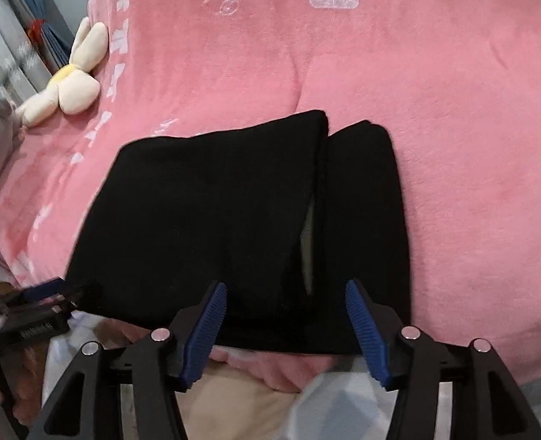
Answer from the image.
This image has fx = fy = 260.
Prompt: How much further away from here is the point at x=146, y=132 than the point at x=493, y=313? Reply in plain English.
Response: The point at x=146, y=132 is farther from the camera than the point at x=493, y=313 by 30.7 centimeters.

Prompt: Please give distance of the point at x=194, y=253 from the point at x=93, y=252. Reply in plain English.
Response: The direct distance between the point at x=194, y=253 and the point at x=93, y=252 works out to 12.8 centimeters.

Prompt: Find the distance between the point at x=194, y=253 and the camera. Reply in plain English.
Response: In this image, the depth of the point at x=194, y=253 is roughly 16.2 centimeters.

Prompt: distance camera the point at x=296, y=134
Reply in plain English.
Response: The point at x=296, y=134 appears at a camera distance of 17.1 centimeters.

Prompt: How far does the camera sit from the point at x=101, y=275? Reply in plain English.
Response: The depth at the point at x=101, y=275 is 18.4 centimeters.

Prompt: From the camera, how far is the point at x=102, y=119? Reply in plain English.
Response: In this image, the depth of the point at x=102, y=119 is roughly 58.7 centimeters.

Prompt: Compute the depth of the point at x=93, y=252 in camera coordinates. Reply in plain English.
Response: The point at x=93, y=252 appears at a camera distance of 20.4 centimeters.

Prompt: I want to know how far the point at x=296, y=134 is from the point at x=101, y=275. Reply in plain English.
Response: The straight-line distance between the point at x=296, y=134 and the point at x=101, y=275 is 19.6 centimeters.

